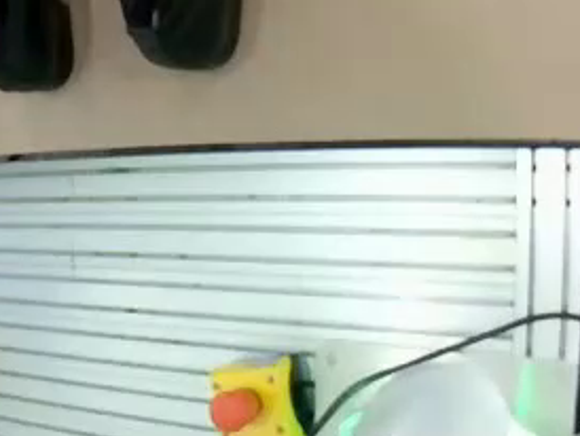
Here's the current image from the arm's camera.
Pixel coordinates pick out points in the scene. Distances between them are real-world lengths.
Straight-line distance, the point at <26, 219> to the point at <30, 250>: 37 mm.
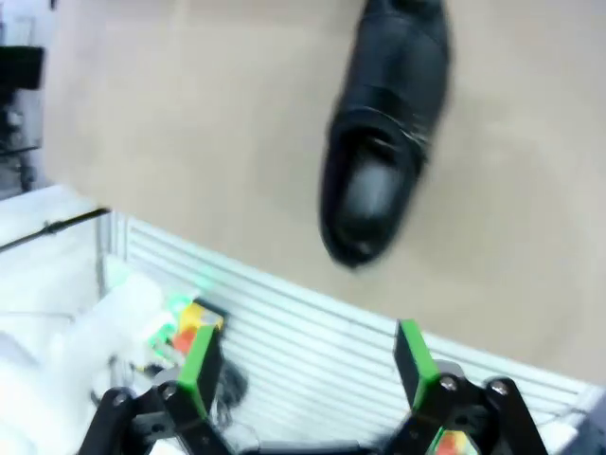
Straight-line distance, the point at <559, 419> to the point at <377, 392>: 381 mm.
